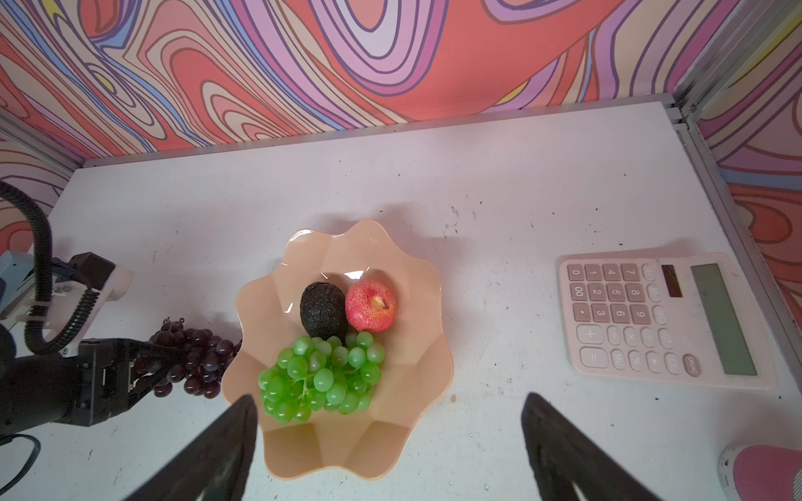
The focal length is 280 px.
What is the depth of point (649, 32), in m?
0.383
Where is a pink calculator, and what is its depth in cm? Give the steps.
Location: (664, 319)
Edges: (666, 258), (666, 381)
Size in pixels = 381 - 258 = 123 px
Actual size: about 12.6 cm
Depth = focal length * actual size / size in pixels = 280 * 12.6 / 123 = 28.7 cm
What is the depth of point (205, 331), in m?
0.362
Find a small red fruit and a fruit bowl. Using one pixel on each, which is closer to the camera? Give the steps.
Small red fruit: pixel (369, 298), depth: about 32.2 cm
Fruit bowl: pixel (357, 442), depth: about 28.5 cm
Comparison: 28.5 < 32.2
Closer: fruit bowl
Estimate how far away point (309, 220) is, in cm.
45.0
